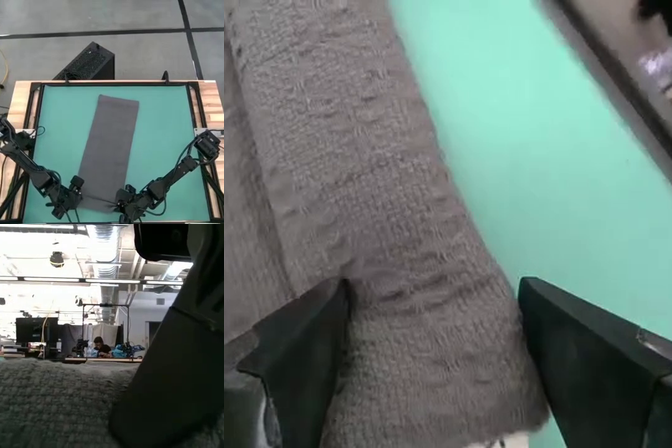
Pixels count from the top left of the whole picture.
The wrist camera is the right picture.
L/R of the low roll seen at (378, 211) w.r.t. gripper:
Left
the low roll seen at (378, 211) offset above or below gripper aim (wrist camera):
Up: 2.3 cm
